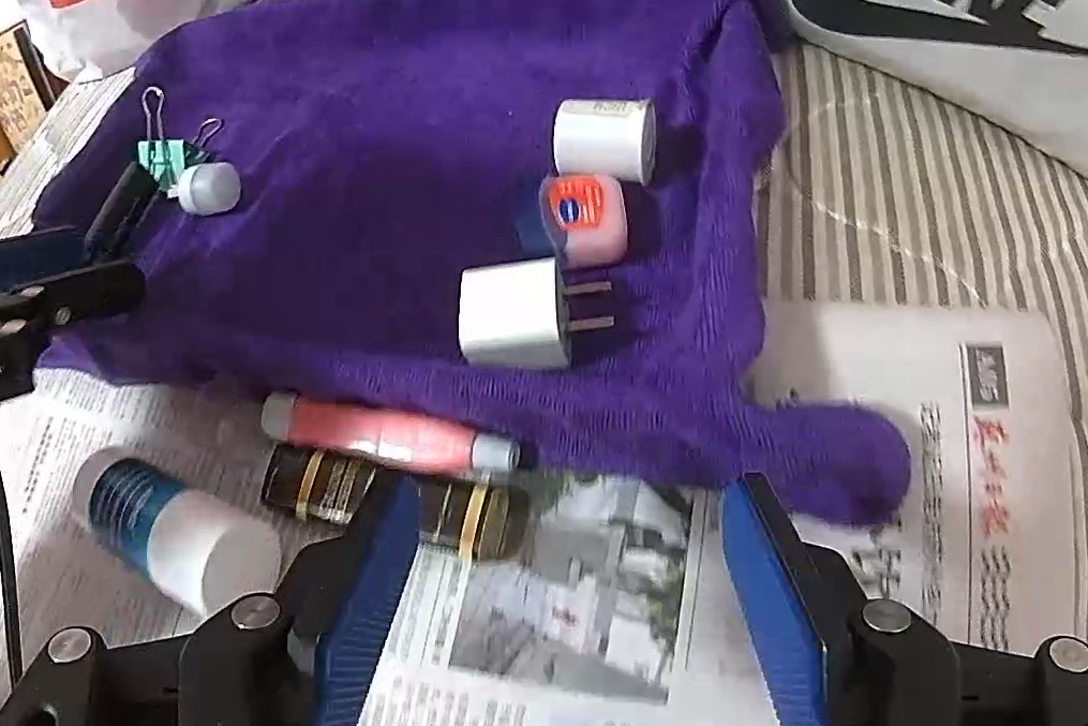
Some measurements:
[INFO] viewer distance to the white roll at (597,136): 9 in
